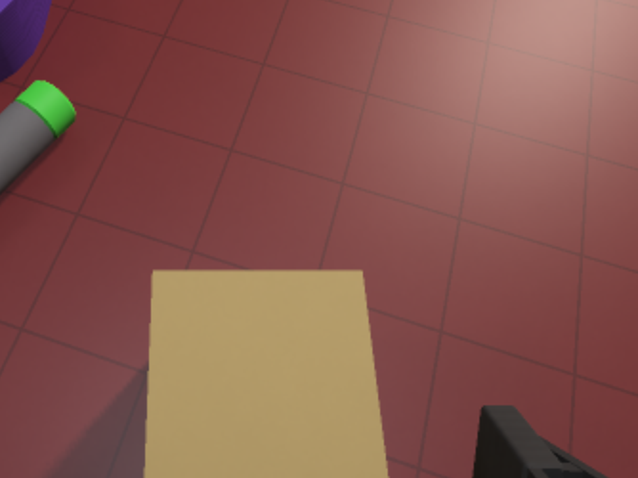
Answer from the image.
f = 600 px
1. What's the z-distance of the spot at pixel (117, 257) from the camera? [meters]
roughly 0.15 meters
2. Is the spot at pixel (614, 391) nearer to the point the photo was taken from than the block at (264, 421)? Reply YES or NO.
NO
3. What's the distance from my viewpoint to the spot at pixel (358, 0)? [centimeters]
roughly 20 centimeters
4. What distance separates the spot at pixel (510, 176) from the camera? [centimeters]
roughly 18 centimeters
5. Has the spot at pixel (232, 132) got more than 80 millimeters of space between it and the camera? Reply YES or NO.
YES
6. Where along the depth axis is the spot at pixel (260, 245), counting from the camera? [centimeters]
roughly 16 centimeters
